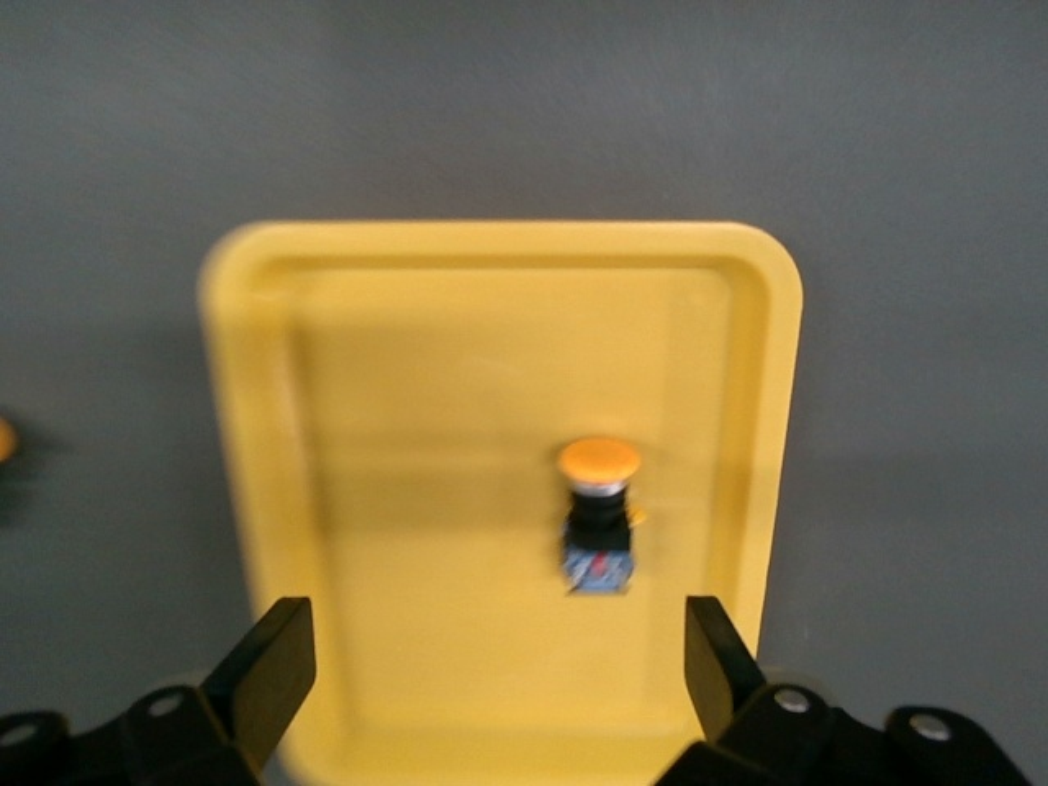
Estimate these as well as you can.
What depth would a depth sensor at the camera report for the yellow button seen at [598, 459]? Reply in plain English. -> Along the camera's viewing axis, the yellow button seen at [598, 459] is 12.3 in out.
What's the grasp width for the yellow button seen at [598, 459]? Reply in plain English. -> Measured across, the yellow button seen at [598, 459] comes to 1.5 in.
